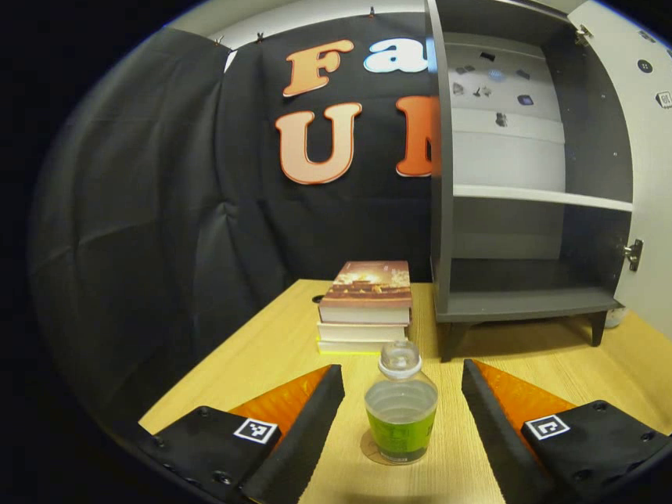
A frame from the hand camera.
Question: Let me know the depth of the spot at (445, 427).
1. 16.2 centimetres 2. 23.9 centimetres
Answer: 2

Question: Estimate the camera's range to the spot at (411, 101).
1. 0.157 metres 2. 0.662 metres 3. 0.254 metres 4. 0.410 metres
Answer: 2

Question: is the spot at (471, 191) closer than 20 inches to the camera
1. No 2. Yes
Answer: 2

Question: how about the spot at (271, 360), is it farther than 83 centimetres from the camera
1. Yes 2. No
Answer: 2

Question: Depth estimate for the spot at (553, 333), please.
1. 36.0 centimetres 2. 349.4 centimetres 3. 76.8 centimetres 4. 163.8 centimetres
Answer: 1

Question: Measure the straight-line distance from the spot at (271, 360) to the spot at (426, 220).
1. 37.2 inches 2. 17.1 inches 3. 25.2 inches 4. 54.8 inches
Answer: 3

